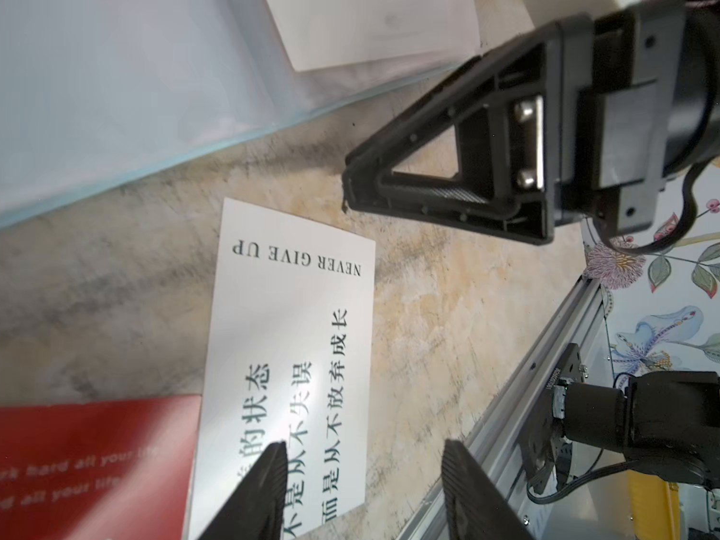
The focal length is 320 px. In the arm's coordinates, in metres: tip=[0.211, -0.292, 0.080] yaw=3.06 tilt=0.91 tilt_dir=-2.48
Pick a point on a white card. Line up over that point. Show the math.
White card: pixel (293, 293)
Where the gripper would land: (261, 411)
Offset right in the image ≈ 0.015 m
Offset up in the image ≈ 0.050 m
Image right, in the arm's axes = (cos(yaw), sin(yaw)) = (cos(3.06), sin(3.06)) = (-0.997, 0.082)
Image up, in the arm's axes = (-sin(yaw), cos(yaw)) = (-0.082, -0.997)
Move = offset right · image right + offset up · image up = 0.015 · (-0.997, 0.082) + 0.050 · (-0.082, -0.997) = (-0.019, -0.049) m
New position = tip + move = (0.211, -0.292) + (-0.019, -0.049) = (0.192, -0.341) m
Distance to move = √((-0.019)² + (-0.049)²) = 0.053 m
Lined up before the move (within 0.02 m)? 0.053 ≥ 0.02, so no
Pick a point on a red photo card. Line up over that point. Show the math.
Red photo card: pixel (48, 488)
Where the gripper would land: (261, 411)
Offset right in the image ≈ -0.069 m
Offset up in the image ≈ -0.009 m
Image right, in the arm's axes = (cos(yaw), sin(yaw)) = (cos(3.06), sin(3.06)) = (-0.997, 0.082)
Image up, in the arm's axes = (-sin(yaw), cos(yaw)) = (-0.082, -0.997)
Move = offset right · image right + offset up · image up = -0.069 · (-0.997, 0.082) + (-0.009) · (-0.082, -0.997) = (0.070, 0.003) m
New position = tip + move = (0.211, -0.292) + (0.070, 0.003) = (0.281, -0.289) m
Distance to move = √(0.070² + 0.003²) = 0.070 m
Lined up before the move (within 0.02 m)? 0.070 ≥ 0.02, so no
